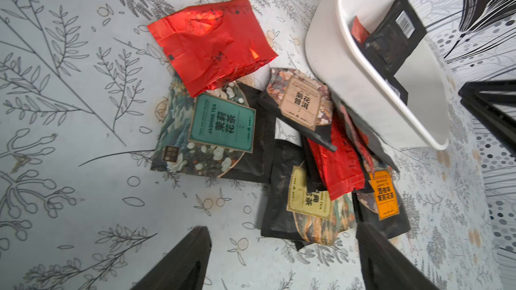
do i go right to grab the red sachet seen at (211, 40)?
No

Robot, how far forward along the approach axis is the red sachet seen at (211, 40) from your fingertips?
95 mm

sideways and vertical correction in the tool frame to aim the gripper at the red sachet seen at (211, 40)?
50 mm left, 74 mm up

